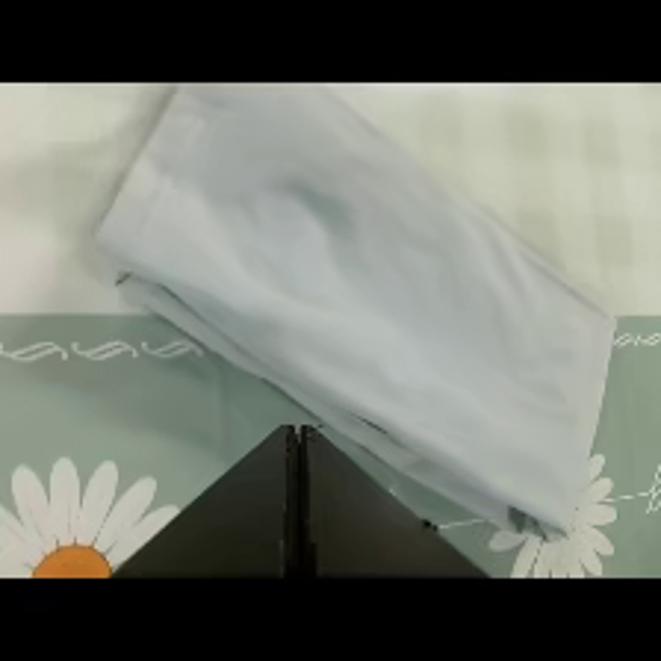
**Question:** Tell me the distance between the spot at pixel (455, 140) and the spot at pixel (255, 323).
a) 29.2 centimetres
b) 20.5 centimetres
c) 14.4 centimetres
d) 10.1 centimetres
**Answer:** b) 20.5 centimetres

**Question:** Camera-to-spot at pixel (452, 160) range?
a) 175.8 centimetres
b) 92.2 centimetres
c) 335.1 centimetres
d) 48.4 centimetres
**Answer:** d) 48.4 centimetres

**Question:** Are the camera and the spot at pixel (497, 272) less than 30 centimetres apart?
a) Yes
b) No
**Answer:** b) No

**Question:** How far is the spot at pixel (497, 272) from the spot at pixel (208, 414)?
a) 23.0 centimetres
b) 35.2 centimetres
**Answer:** a) 23.0 centimetres

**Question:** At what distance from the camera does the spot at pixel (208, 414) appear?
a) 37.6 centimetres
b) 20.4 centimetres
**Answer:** a) 37.6 centimetres

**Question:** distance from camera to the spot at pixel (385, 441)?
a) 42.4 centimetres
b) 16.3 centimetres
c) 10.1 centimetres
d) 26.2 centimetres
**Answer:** a) 42.4 centimetres

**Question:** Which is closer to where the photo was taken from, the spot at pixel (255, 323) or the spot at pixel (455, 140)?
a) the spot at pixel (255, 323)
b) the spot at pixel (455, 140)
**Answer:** a) the spot at pixel (255, 323)

